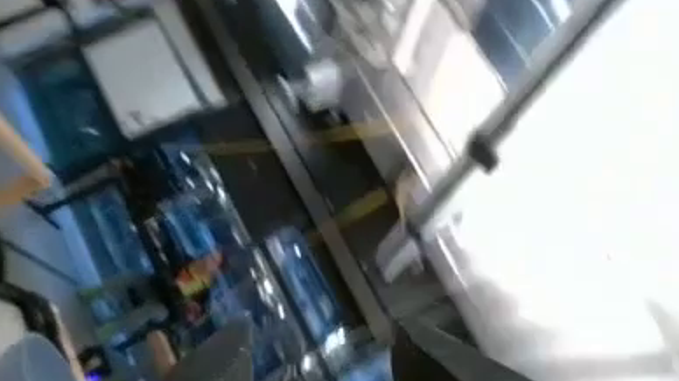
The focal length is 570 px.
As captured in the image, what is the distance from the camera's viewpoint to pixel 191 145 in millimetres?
5318

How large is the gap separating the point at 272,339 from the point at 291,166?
1.636 metres

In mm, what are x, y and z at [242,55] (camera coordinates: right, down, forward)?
(-957, -1301, 5556)

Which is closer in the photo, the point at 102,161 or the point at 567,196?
the point at 567,196

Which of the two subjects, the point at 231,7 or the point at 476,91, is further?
the point at 231,7

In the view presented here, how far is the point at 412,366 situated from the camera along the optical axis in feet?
0.303

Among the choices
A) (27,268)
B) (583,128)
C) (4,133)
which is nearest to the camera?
(4,133)

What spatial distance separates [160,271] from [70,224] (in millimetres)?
1048

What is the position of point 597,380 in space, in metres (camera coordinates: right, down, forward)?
(1.389, 1.037, 3.153)

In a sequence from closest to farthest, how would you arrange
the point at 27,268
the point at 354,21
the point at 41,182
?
1. the point at 41,182
2. the point at 27,268
3. the point at 354,21

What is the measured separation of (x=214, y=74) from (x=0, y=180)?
5.178 meters

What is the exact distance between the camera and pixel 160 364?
2.067 m

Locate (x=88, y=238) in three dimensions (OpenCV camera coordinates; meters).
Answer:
(-2.445, 0.463, 5.244)

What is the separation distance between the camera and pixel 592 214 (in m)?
2.611

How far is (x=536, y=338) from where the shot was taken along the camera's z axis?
357.8cm

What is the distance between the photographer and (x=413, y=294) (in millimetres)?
5216

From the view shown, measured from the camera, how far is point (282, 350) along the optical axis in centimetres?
507.8

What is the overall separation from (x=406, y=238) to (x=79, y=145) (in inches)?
128.28

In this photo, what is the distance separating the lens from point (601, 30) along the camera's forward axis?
1.789m

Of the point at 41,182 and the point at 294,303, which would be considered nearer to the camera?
the point at 41,182

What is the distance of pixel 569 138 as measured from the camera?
8.286 feet

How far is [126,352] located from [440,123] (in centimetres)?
282.8

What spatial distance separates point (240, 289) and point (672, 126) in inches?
152.04
